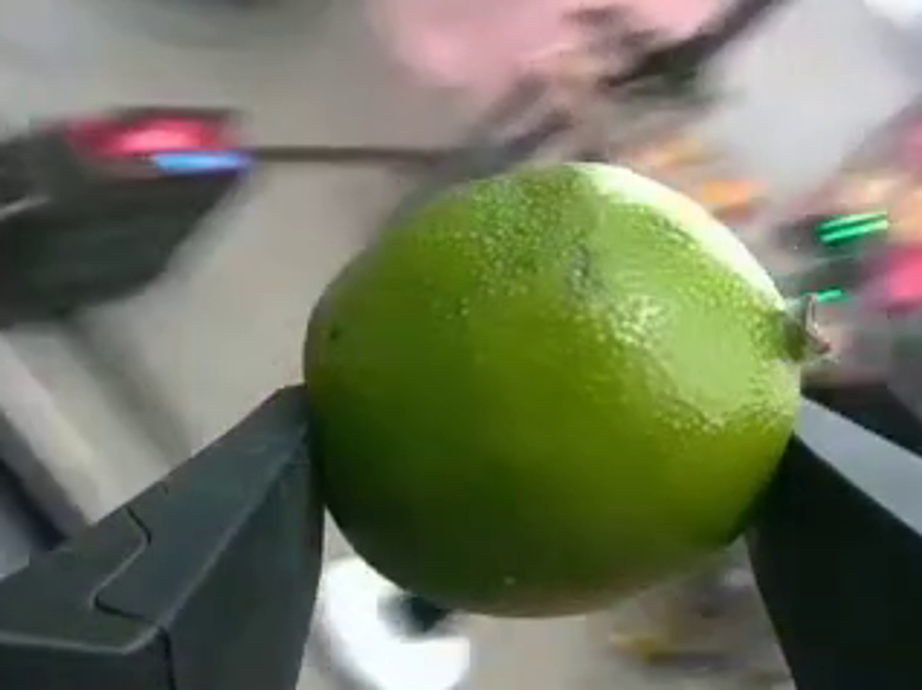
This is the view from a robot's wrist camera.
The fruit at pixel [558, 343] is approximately 4.9cm in width.
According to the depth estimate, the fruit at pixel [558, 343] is 8.4cm from the camera.
